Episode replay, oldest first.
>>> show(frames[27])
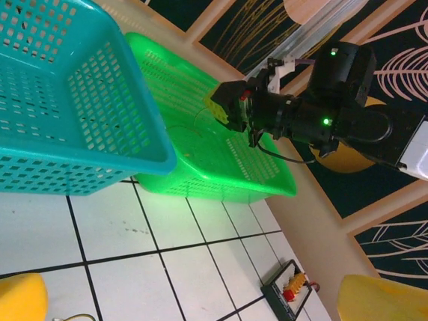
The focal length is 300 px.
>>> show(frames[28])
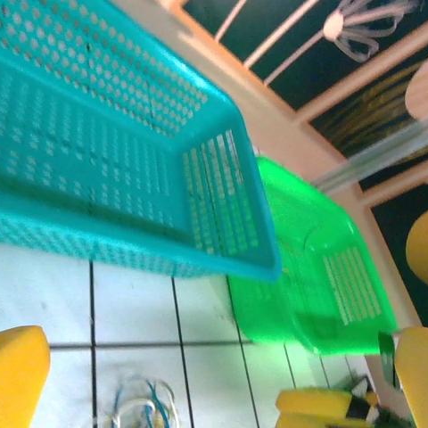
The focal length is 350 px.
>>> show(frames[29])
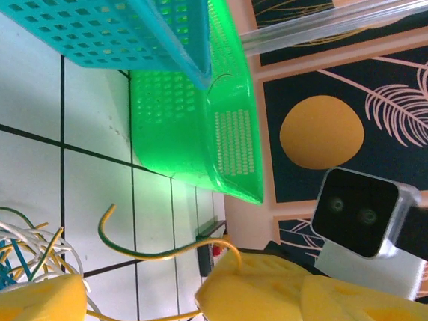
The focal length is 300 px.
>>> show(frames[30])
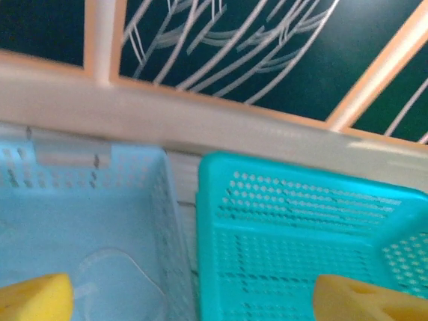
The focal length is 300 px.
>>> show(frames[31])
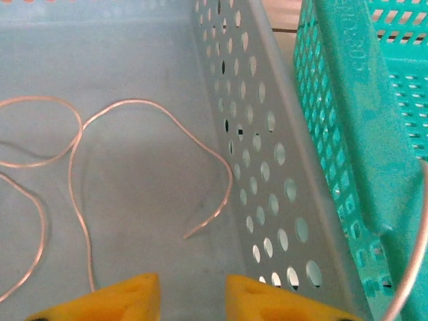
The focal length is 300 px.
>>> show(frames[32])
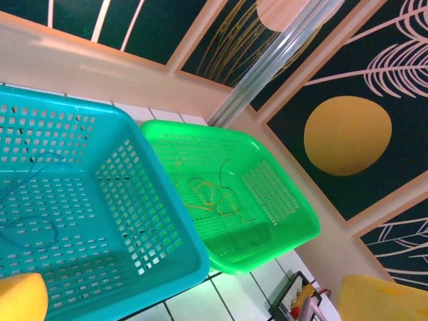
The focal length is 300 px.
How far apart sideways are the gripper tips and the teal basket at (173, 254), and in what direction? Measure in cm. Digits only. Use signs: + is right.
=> -2
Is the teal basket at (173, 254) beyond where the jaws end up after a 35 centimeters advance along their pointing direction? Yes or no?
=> No.
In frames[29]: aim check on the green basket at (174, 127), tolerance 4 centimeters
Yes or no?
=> Yes.
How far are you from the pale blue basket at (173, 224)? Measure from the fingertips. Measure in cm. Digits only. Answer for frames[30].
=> 21
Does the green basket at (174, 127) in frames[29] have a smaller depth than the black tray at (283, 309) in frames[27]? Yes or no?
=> Yes.
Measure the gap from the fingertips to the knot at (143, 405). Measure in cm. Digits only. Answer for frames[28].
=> 25
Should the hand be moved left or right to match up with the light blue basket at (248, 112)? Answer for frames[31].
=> right
